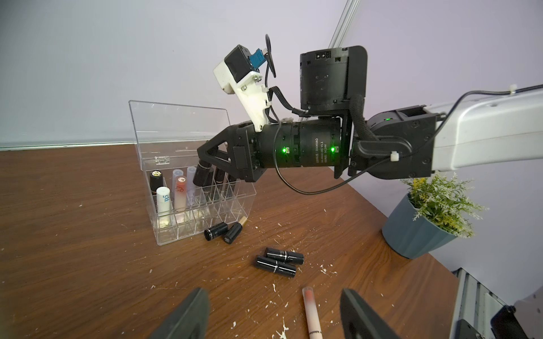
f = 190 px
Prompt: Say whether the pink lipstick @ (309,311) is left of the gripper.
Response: no

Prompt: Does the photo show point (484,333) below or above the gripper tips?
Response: below

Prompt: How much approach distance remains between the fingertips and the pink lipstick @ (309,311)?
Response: 0.125 m

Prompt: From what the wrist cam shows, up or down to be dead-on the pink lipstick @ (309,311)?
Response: down

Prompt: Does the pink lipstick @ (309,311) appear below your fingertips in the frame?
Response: yes

